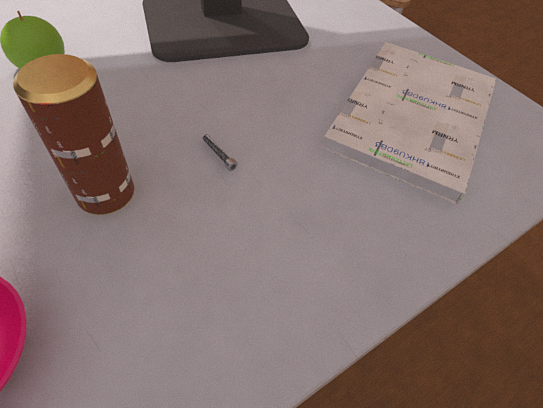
(1) Pixel (70, 32) farther than the can located at (77, 130) by?
[1] 80.4 cm [2] 25.4 cm [3] 37.3 cm [4] 54.8 cm
Solution: [2] 25.4 cm
(2) Checking: how far is the book located at (415, 121) from my camera right now?
[1] 43.9 cm [2] 30.0 cm
Solution: [1] 43.9 cm
(3) What's the depth to the bolt located at (227, 160)?
[1] 39.0 cm [2] 26.6 cm
Solution: [1] 39.0 cm
(4) what depth is pixel (535, 296) at
[1] 117.5 cm [2] 203.2 cm [3] 67.9 cm
Solution: [1] 117.5 cm
(5) If you measured from the camera, would pixel (153, 251) or pixel (408, 23) be closer?
[1] pixel (408, 23) [2] pixel (153, 251)
Solution: [2] pixel (153, 251)
